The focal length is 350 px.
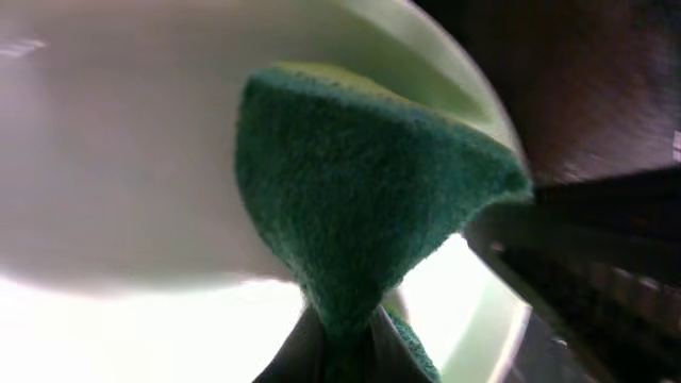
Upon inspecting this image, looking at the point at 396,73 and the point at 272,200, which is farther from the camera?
the point at 396,73

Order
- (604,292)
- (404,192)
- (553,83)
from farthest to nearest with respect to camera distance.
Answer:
(553,83)
(604,292)
(404,192)

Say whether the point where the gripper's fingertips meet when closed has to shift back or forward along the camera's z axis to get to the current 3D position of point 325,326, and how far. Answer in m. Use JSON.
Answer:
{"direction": "back", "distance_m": 0.021}

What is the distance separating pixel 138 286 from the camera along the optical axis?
0.100m

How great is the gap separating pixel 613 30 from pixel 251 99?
0.126 m

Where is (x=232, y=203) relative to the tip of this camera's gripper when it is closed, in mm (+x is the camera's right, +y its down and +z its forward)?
(-31, -30, 4)

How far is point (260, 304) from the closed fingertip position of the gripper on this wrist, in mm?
33

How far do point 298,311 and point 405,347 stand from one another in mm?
59

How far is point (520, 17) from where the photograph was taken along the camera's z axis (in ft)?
0.351

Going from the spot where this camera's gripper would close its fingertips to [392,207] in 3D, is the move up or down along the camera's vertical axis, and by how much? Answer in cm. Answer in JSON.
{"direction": "up", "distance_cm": 3.0}

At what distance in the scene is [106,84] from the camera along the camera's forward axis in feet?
0.263

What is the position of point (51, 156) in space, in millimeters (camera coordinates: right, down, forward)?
(-69, -8, 81)

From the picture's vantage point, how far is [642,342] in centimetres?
8.6

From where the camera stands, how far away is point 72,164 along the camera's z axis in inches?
3.27

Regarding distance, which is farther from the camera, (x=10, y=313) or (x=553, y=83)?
(x=553, y=83)

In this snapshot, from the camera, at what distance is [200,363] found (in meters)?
0.115

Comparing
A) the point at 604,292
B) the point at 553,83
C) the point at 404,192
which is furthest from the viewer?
the point at 553,83

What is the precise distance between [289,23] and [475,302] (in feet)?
0.394

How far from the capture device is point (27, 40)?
72 mm

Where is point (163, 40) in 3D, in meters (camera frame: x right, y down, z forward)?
(-0.042, -0.035, 0.080)

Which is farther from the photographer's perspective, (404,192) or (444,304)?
(444,304)

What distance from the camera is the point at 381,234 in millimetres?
73

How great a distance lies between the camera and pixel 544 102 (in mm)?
120

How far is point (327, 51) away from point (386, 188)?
0.144ft

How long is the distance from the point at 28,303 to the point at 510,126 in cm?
15.3

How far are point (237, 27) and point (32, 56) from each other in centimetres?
4.4

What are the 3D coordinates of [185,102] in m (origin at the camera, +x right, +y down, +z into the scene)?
(-0.040, -0.023, 0.087)
